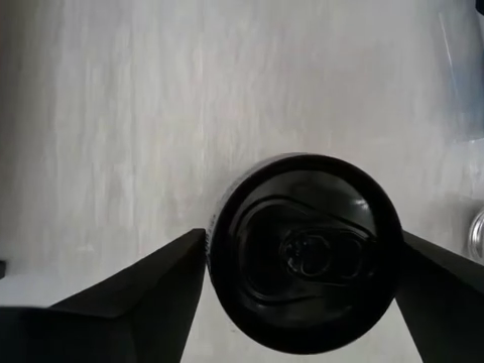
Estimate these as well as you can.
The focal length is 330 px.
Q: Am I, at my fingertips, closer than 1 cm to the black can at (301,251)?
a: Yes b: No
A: b
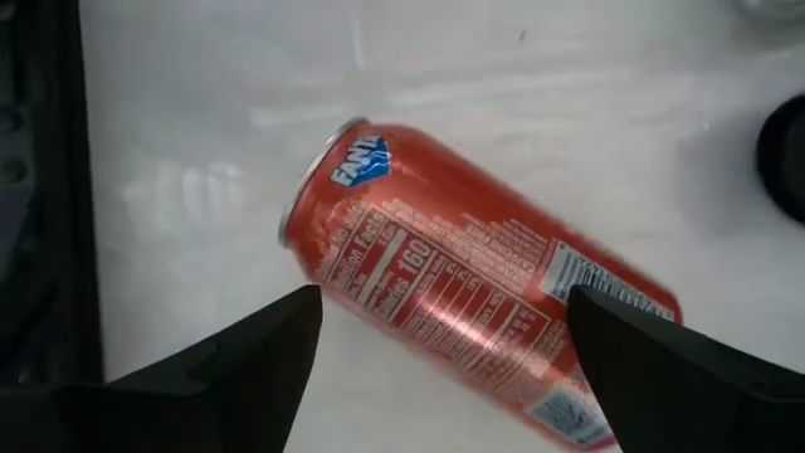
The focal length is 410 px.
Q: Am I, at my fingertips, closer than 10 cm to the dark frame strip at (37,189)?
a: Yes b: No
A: b
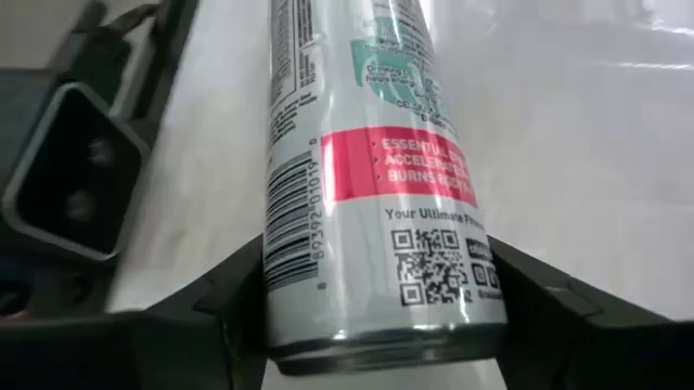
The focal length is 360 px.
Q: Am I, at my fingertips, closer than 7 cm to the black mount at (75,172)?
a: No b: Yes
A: a
